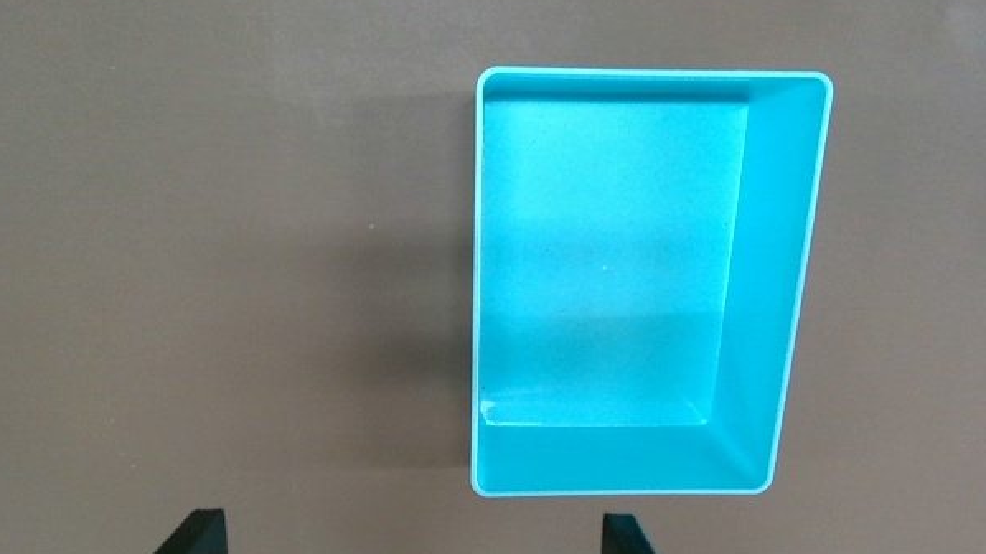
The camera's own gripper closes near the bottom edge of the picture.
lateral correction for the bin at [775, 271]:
Right
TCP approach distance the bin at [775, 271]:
33 centimeters
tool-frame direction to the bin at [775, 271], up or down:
Up
